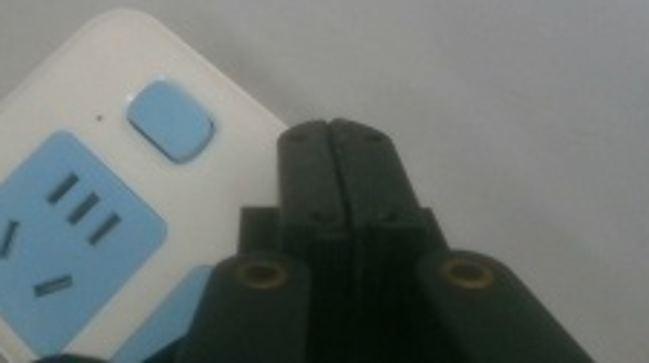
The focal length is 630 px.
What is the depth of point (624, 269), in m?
0.146
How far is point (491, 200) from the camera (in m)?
0.153
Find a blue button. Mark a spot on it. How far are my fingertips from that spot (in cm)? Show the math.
Where the fingertips would meet: pixel (322, 166), depth: about 11.2 cm
Blue button: pixel (168, 119), depth: about 13.0 cm
Forward = object depth - fingertip depth = 13.0 - 11.2 = 1.8 cm
Right of the fingertips: about -3.0 cm
Down from the fingertips: about -0.9 cm
Distance = sqrt(forward^2 + right^2 + down^2) = sqrt(1.8^2 + (-3.0)^2 + (-0.9)^2) = 3.6 cm
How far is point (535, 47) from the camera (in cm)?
16.5
